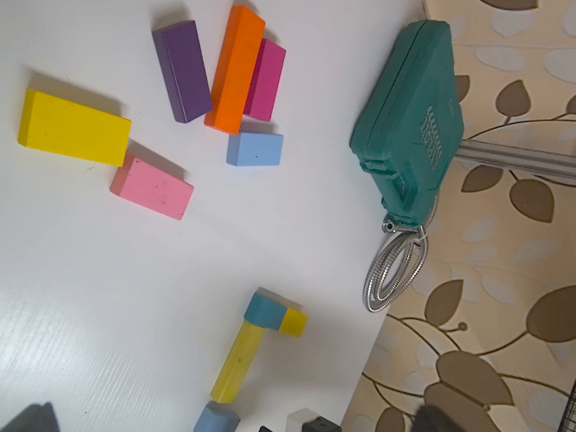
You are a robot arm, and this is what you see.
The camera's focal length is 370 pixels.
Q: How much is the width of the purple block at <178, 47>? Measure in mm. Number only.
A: 31
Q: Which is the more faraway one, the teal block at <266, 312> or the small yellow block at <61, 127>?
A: teal block
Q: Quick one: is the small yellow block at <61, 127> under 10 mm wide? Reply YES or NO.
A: NO
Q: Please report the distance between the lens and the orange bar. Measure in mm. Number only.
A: 287
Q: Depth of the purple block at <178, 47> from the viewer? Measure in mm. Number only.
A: 252
